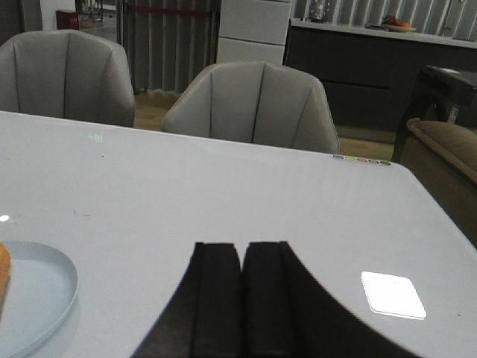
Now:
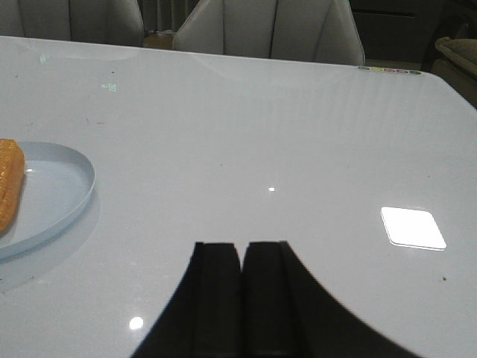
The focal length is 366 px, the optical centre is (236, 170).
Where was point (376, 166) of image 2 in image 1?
[346, 269]
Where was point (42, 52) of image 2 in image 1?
[36, 132]
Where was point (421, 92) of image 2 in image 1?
[390, 185]
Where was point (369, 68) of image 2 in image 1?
[343, 157]
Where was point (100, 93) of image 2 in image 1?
[88, 180]
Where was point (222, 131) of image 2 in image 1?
[203, 226]
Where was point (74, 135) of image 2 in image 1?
[60, 229]
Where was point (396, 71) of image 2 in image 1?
[368, 161]
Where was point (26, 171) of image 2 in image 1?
[10, 272]
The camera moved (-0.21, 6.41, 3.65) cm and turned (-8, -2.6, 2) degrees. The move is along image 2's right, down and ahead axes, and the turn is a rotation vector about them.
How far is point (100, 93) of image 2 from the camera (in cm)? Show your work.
Same point in image 1: (88, 180)
Lens distortion: small
Corrected for the turn = (88, 180) rotated by (8, 2.6, -2) degrees = (106, 134)
Parallax in y = 134 - 93 = 41 px
Pixels from centre = 134 - 170 = -36 px
Depth = (focal length · move down - pixels from centre · move ahead) / parallax = (366 · 6.41 - (-36) · 3.65) / 41 = (2346.06 - (-131.4)) / 41 = 2477.46 / 41 = 60.4 cm
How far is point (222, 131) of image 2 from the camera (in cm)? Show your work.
Same point in image 1: (203, 226)
Lens distortion: small
Corrected for the turn = (203, 226) rotated by (8, 2.6, -2) degrees = (221, 175)
Parallax in y = 175 - 131 = 44 px
Pixels from centre = 175 - 170 = 5 px
Depth = (focal length · move down - pixels from centre · move ahead) / parallax = (366 · 6.41 - 5 · 3.65) / 44 = (2346.06 - 18.25) / 44 = 2327.81 / 44 = 52.9 cm
